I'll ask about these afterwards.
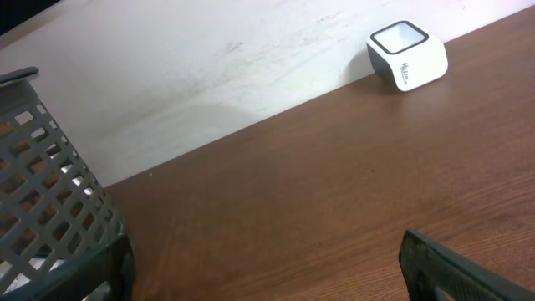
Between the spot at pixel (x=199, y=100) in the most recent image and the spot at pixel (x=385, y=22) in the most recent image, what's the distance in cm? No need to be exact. 42 centimetres
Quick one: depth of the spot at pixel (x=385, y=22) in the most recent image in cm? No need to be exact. 55 centimetres
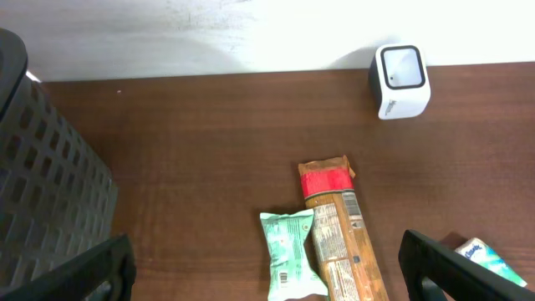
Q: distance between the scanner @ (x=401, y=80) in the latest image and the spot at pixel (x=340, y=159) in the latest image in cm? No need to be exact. 19 centimetres
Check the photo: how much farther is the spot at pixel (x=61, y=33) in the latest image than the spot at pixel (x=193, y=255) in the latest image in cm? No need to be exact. 10 centimetres
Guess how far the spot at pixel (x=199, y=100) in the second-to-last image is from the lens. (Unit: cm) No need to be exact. 62 centimetres
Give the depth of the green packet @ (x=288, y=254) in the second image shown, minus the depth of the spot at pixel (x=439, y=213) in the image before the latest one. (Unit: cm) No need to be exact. 13 centimetres
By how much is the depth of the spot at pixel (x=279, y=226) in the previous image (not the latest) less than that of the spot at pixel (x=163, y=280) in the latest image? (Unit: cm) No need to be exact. 8 centimetres
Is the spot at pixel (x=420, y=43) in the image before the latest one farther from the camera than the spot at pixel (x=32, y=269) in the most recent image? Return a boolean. true
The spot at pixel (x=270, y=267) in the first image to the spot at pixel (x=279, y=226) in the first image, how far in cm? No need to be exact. 6 centimetres
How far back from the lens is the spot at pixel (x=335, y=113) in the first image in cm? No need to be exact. 52 centimetres
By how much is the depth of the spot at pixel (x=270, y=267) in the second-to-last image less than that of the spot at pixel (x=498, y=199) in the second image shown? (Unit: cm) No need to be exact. 16 centimetres
